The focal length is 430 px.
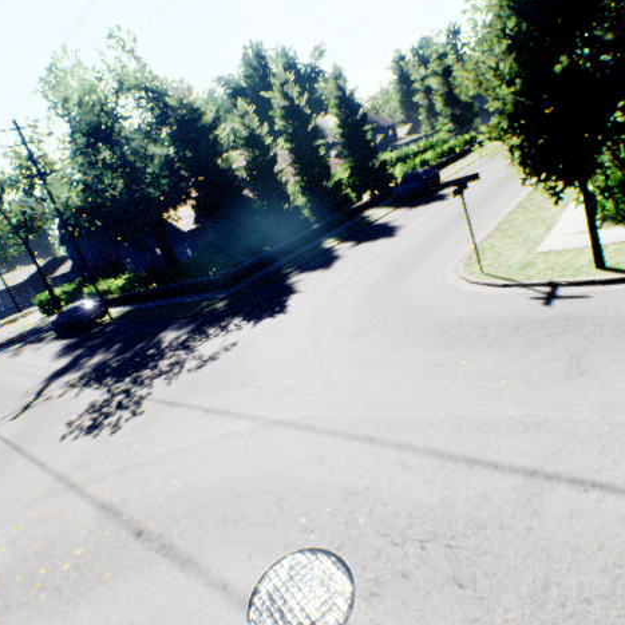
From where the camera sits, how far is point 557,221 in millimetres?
13088

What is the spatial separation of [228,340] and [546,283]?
28.8 ft

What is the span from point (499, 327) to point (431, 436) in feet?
10.8

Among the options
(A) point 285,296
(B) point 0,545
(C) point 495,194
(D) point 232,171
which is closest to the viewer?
(B) point 0,545

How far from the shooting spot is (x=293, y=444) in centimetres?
699

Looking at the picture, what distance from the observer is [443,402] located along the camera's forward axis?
22.2 feet

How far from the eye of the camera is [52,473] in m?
8.91

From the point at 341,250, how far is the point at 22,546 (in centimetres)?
1684

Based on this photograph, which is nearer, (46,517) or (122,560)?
(122,560)

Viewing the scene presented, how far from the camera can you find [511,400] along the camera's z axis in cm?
629

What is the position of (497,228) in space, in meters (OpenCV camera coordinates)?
(6.12, -2.87, 14.66)

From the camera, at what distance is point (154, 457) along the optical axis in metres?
8.11

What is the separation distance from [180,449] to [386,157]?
31.4m

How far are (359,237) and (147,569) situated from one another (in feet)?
63.2

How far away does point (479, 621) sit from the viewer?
12.5 ft

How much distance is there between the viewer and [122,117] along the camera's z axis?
75.0ft

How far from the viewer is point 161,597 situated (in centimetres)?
501

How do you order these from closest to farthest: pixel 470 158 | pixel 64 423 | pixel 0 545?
pixel 0 545, pixel 64 423, pixel 470 158

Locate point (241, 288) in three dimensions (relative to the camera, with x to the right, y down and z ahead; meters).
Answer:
(-3.45, -1.21, 20.31)

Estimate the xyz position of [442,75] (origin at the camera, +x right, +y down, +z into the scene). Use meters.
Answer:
(20.66, -38.22, 68.71)

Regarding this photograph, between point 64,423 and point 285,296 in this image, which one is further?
point 285,296

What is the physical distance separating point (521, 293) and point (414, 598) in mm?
7041
